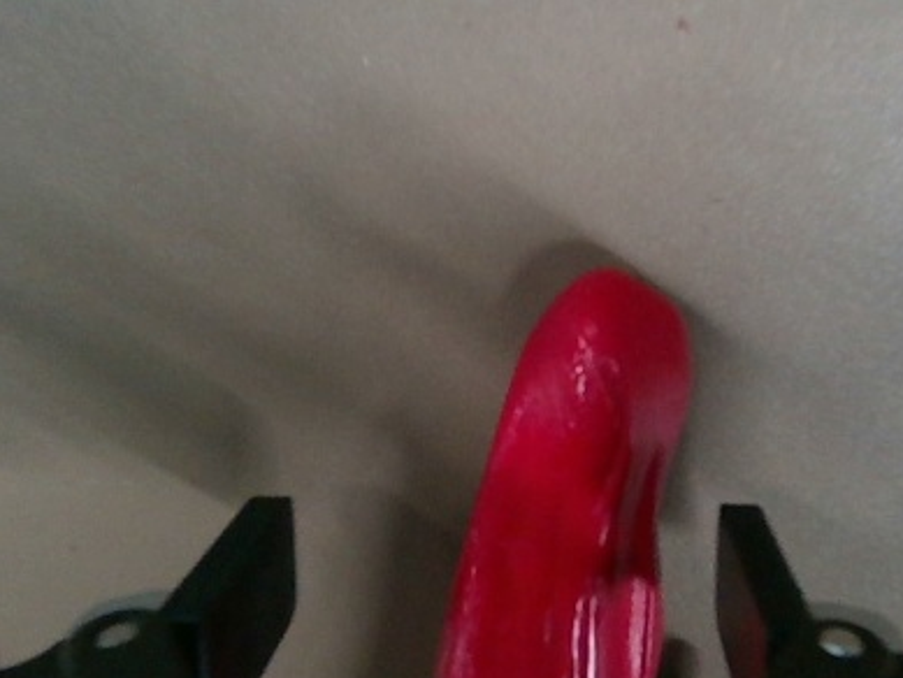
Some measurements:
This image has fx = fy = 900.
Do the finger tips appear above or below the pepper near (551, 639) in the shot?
above

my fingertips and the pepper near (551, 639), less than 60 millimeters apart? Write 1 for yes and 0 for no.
1

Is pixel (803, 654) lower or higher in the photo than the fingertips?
lower

